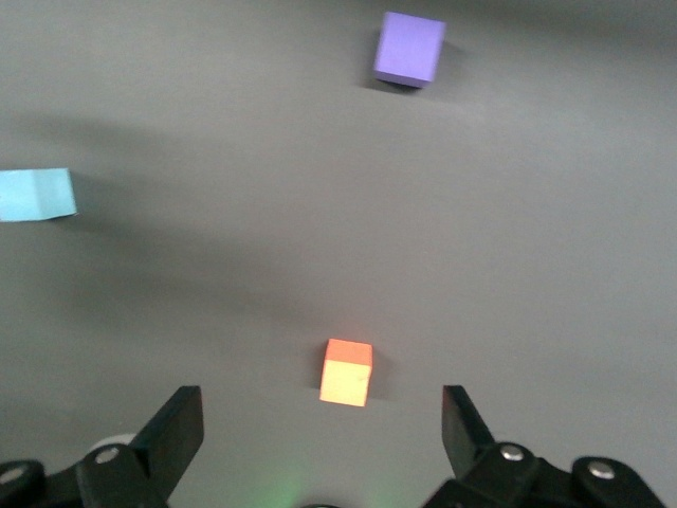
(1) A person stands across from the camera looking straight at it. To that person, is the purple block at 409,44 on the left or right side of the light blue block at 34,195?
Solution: Left.
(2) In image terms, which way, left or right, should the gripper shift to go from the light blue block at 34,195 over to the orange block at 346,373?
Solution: Right.
